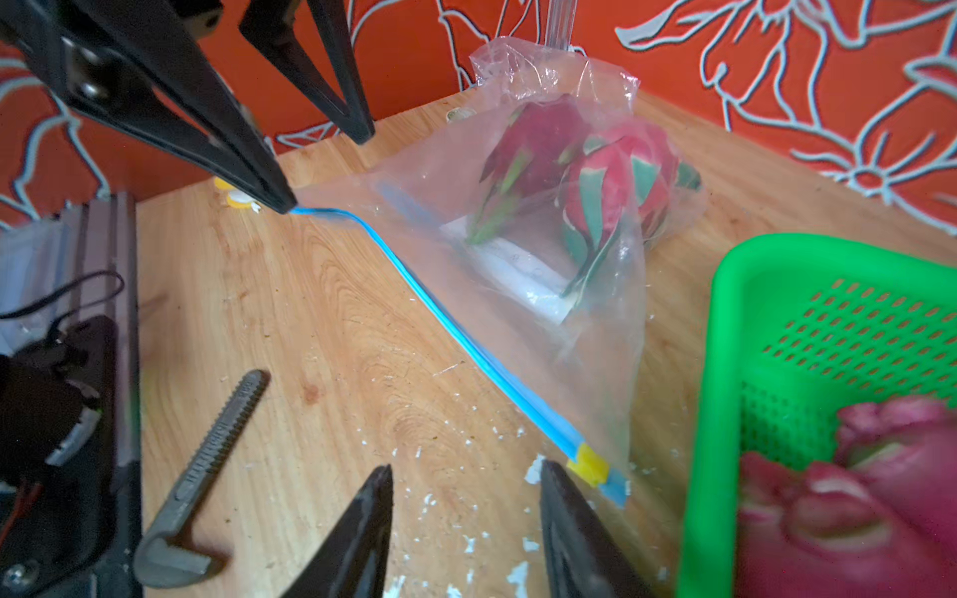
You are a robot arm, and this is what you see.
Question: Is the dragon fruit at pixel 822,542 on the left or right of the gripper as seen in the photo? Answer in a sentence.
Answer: For alignment with the dragon fruit at pixel 822,542, the direction of travel is right.

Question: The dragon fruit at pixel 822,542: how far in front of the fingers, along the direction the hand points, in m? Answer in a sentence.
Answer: Looking down the gripper's axis, the fingertips are behind the dragon fruit at pixel 822,542 by 0.011 m.

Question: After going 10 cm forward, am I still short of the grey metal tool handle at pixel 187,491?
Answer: Nope

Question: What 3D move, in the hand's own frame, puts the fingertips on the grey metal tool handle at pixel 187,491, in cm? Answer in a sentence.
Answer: In the gripper's frame, the offset from the fingertips to the grey metal tool handle at pixel 187,491 is 18.4 cm to the left, 11.7 cm down and 7.6 cm forward.

